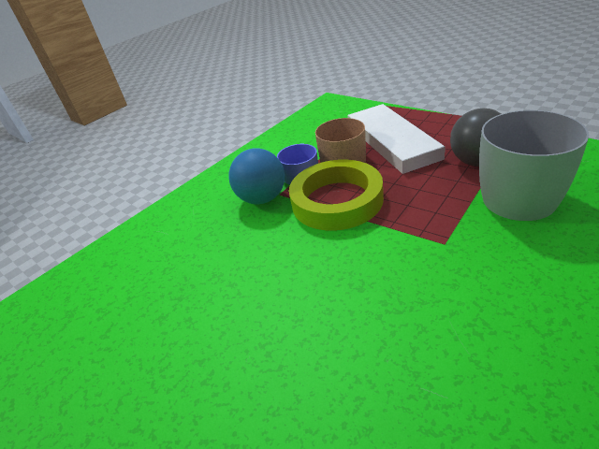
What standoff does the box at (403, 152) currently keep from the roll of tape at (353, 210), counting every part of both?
1.5 in
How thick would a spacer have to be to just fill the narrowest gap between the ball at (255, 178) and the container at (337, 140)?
2.3 in
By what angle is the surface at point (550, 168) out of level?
89°
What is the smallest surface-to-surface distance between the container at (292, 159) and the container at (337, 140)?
0.2 in
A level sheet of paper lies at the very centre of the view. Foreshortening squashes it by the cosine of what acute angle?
52°
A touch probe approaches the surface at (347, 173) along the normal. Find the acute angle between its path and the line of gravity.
90°
